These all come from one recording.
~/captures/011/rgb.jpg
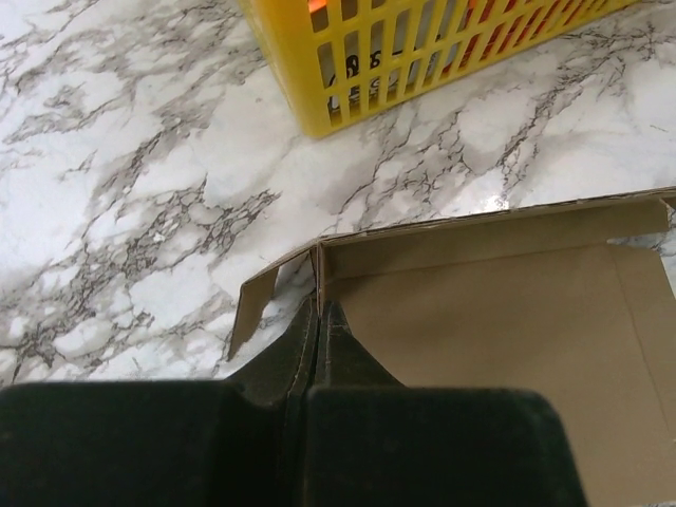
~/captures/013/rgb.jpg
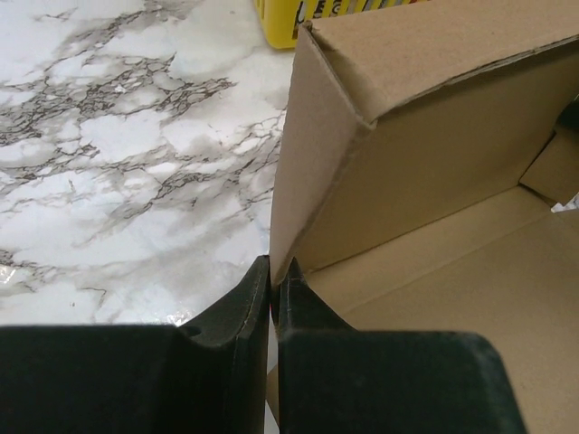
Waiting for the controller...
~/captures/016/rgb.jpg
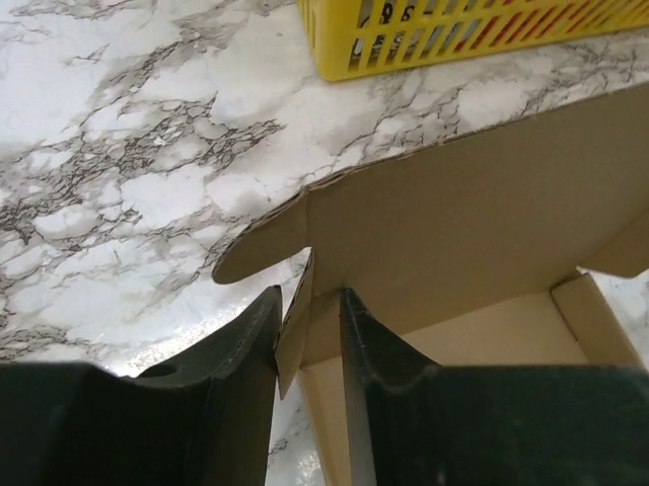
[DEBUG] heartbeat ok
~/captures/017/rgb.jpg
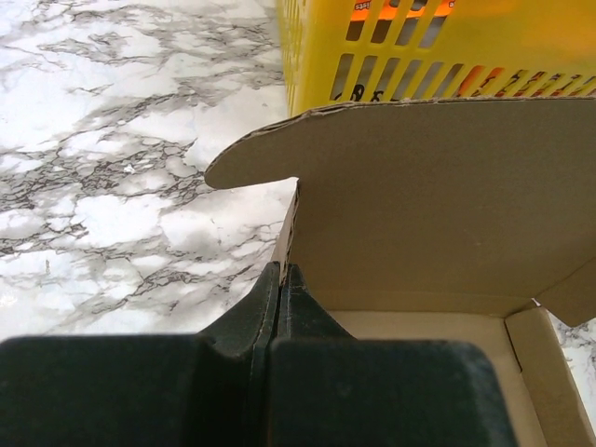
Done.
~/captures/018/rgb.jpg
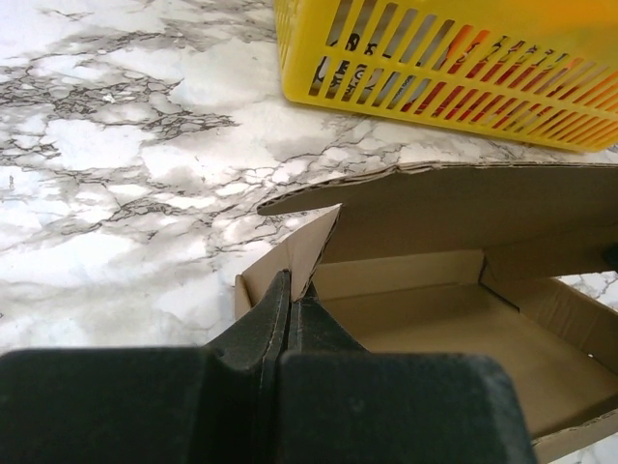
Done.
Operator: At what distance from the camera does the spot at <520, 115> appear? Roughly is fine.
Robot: 14 inches, roughly.
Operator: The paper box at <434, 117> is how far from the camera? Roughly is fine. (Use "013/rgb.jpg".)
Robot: Depth: 5 inches.
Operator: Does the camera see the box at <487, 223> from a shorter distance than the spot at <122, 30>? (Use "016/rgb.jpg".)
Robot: Yep
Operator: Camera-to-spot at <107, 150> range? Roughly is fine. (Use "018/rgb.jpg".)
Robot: About 10 inches from the camera.
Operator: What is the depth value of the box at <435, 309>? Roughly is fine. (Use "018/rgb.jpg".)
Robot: It's 10 inches away.
